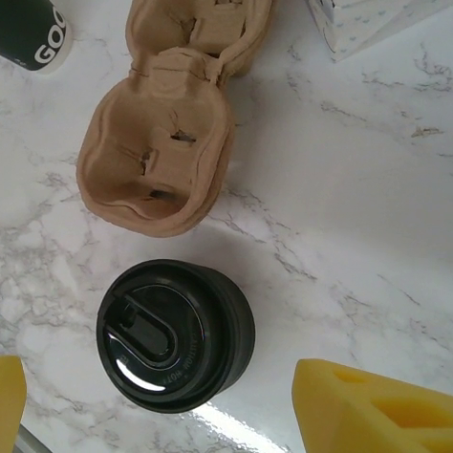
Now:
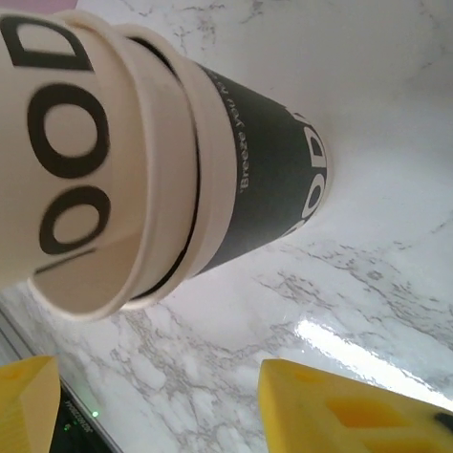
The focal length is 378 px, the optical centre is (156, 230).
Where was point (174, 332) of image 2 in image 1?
out of view
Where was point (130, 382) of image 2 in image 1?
out of view
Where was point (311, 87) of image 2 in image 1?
[70, 82]
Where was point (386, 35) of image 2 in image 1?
[97, 62]
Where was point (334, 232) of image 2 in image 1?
[71, 147]
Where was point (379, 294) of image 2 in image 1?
hidden
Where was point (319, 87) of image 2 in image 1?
[73, 82]
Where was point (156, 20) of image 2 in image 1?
hidden
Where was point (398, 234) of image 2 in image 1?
hidden
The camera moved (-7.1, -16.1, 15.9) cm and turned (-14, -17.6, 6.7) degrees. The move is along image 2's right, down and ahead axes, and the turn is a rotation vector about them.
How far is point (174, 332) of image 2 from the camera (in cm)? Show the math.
Same point in image 1: out of view, so can't triangulate
Depth by eye ≈ 26.4 cm
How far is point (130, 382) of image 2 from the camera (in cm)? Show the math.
Same point in image 1: out of view, so can't triangulate
Depth by eye ≈ 30.9 cm
